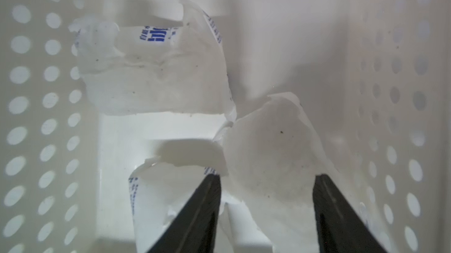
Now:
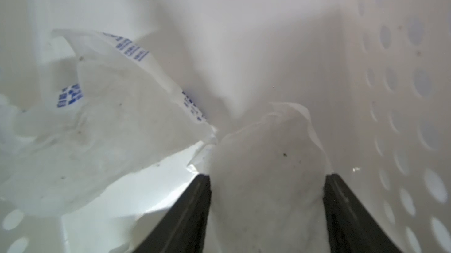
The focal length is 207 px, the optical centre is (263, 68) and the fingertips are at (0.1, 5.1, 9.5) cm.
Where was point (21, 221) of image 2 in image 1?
[78, 100]
